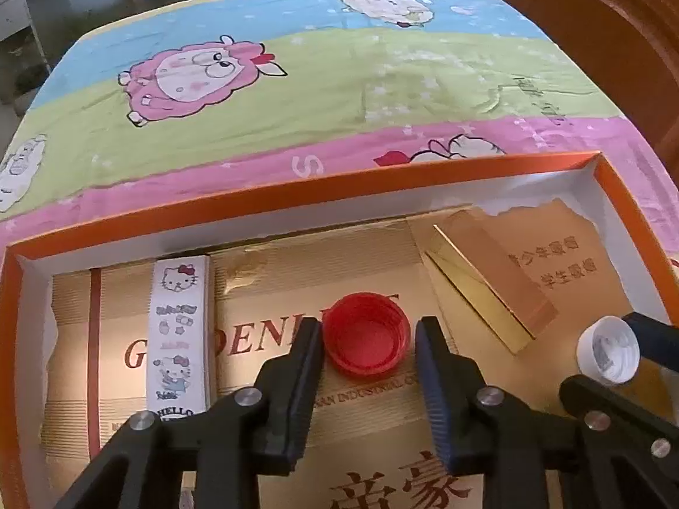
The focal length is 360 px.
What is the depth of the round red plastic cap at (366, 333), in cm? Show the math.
Real size ≈ 3.0 cm
Endpoints: (366, 292), (366, 377)
Apparent size = 377 - 292 = 85 px
Depth = focal length × real size / apparent size = 360 × 3.0 / 85 = 12.7 cm
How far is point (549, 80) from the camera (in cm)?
27.0
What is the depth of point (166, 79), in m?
0.21
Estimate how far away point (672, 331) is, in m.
0.11
